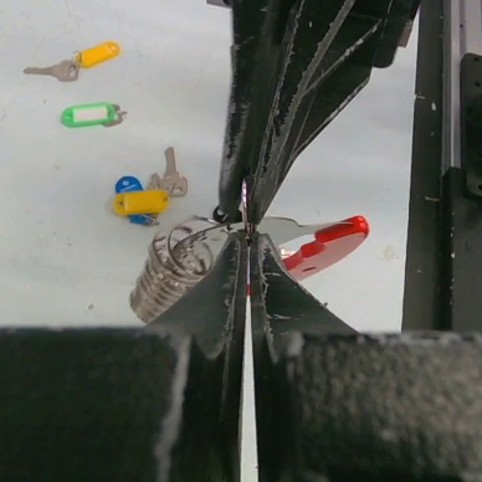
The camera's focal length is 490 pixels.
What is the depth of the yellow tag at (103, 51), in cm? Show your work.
Actual span ≈ 4.2 cm
Opposite edges: (80, 61), (118, 46)
Apparent span = √((118 − 80)² + (61 − 46)²) = 41 px
Distance from the camera = focal length × actual span ÷ apparent span = 490 × 4.2 ÷ 41 = 50.2 cm
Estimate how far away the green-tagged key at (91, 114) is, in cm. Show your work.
Actual span ≈ 5.9 cm
Opposite edges: (61, 116), (124, 113)
Apparent span = √((124 − 61)² + (116 − 113)²) = 63 px
Distance from the camera = focal length × actual span ÷ apparent span = 490 × 5.9 ÷ 63 = 45.9 cm
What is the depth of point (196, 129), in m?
0.472
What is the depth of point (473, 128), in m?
0.510
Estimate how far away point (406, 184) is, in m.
0.480
